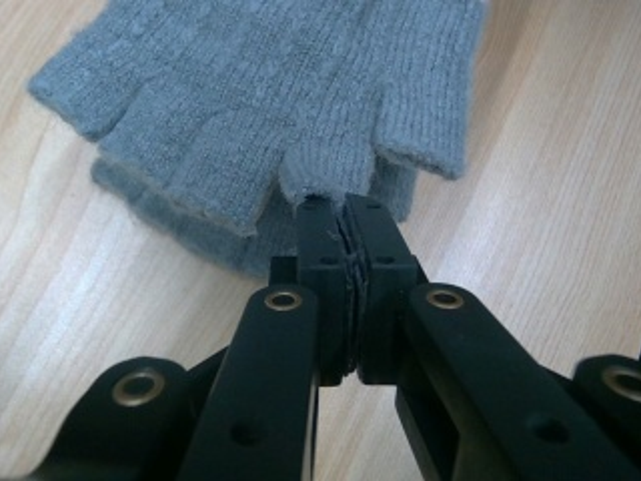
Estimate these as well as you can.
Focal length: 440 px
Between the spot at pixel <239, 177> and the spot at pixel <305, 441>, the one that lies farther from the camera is the spot at pixel <239, 177>.
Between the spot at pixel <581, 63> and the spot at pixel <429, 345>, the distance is 188 mm.
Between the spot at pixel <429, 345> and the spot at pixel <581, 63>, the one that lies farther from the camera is the spot at pixel <581, 63>.
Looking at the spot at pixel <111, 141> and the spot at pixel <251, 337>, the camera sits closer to the spot at pixel <251, 337>.
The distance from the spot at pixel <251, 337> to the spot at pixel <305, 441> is 21 mm.
